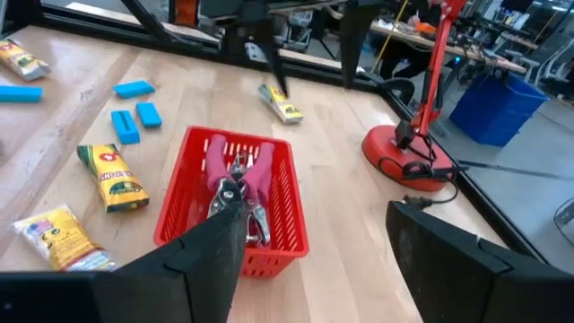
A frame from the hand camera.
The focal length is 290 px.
Taking image rows numbered from the bottom, is the row of the small blue rectangular block near x=150, y=117 minus the row of the yellow packet near x=124, y=196 negative or positive? positive
Suppose the red basket near x=188, y=196 gets bumped rightward in the photo. Does that move it toward the centre? yes
